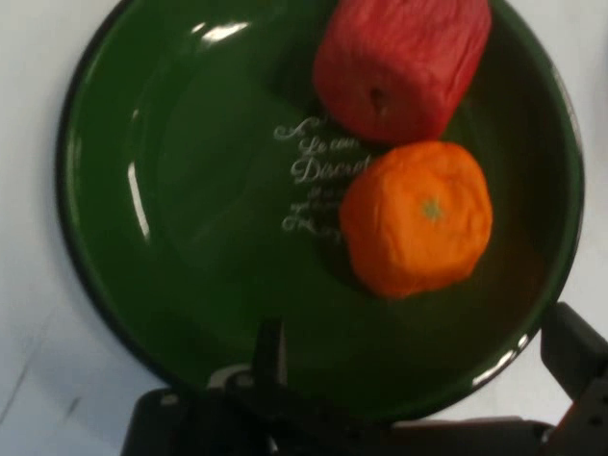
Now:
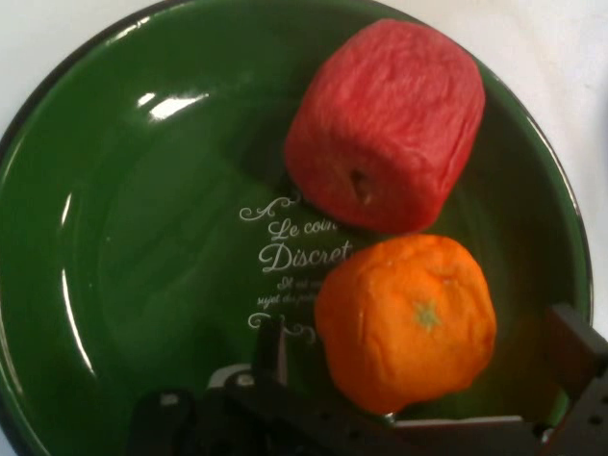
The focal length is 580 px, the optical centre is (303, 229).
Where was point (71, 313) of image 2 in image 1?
[137, 214]
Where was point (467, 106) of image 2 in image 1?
[472, 26]
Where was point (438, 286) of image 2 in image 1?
[442, 184]
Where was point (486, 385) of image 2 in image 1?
[489, 276]
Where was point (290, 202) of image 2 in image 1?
[318, 121]
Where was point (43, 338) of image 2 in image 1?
[116, 232]
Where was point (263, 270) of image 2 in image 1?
[295, 181]
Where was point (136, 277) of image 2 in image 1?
[188, 186]
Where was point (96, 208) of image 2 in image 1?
[153, 127]
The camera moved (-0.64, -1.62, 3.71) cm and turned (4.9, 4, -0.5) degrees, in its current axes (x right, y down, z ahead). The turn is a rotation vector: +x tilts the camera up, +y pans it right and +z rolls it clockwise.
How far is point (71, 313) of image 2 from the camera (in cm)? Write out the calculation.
Match in image 1: (137, 214)
Lens distortion: small
Corrected for the turn = (137, 214) rotated by (-4.9, -4, 0.5) degrees = (92, 262)
Disparity in y = 262 - 313 = -51 px
Pixels from centre = 262 - 229 = 33 px
Depth = (focal length × move down - pixels from centre × move ahead) / disparity = (580 × (-1.62) - 33 × 3.71) / (-51) = (-939.6 - 122.43) / (-51) = -1062.03 / (-51) = 20.8 cm
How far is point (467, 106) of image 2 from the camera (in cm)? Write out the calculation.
Match in image 1: (472, 26)
Lens distortion: small
Corrected for the turn = (472, 26) rotated by (-4.9, -4, 0.5) degrees = (427, 84)
Disparity in x = 427 - 467 = -40 px
Pixels from centre = 427 - 303 = 124 px
Depth = (focal length × move right - pixels from centre × move ahead) / disparity = (580 × (-0.64) - 124 × 3.71) / (-40) = (-371.2 - 460.04) / (-40) = -831.24 / (-40) = 20.8 cm
